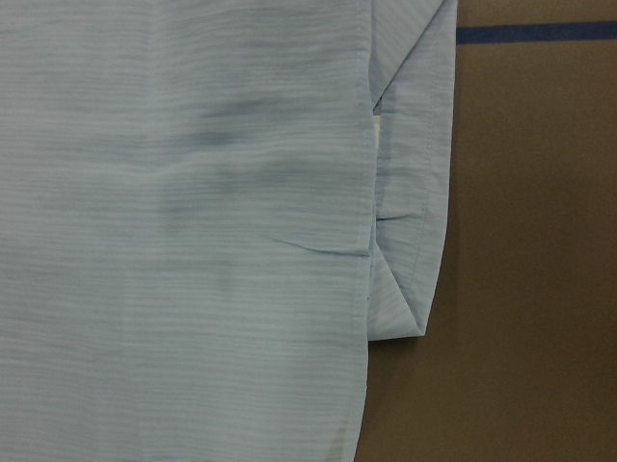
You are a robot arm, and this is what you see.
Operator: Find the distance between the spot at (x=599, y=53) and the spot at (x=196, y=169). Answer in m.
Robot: Roughly 0.239 meters
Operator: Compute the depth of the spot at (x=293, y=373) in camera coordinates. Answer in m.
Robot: Roughly 0.268 meters
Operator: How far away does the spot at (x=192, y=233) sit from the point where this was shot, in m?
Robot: Roughly 0.280 meters
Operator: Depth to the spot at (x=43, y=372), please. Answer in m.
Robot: Roughly 0.299 meters
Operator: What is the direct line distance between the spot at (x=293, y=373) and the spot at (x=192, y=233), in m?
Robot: Roughly 0.107 meters
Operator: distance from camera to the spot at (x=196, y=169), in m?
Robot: Roughly 0.280 meters
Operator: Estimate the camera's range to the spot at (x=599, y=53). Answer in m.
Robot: Roughly 0.241 meters
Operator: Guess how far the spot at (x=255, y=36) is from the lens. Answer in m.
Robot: Roughly 0.276 meters
